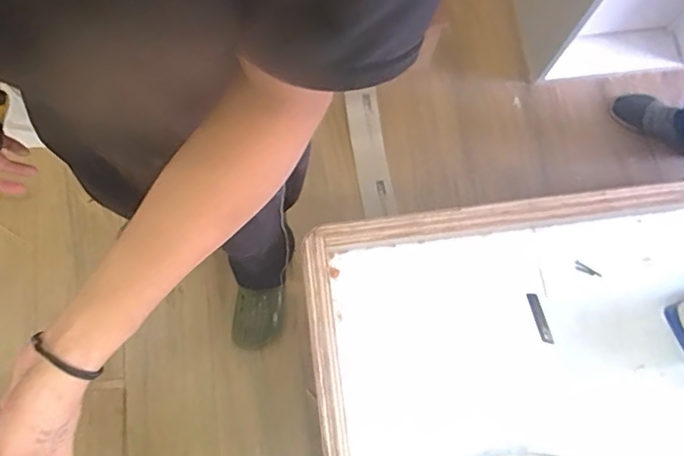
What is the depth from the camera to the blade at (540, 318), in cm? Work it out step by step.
Edges: (530, 293), (549, 344)
Actual span across the view ≈ 8.7 cm
Span in the image = sqrt((549 - 530)^2 + (344 - 293)^2) = 54 px
Focal length ≈ 550 px
Distance from the camera = focal length * actual span / span in the image = 550 * 8.7 / 54 = 88.6 cm
